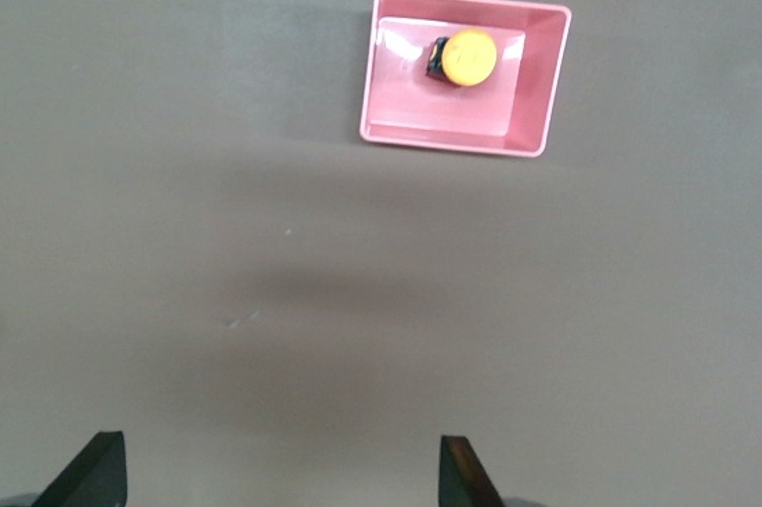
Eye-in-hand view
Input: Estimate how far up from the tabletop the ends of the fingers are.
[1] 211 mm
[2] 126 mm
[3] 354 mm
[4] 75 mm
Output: 3
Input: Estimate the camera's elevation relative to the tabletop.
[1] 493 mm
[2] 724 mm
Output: 1
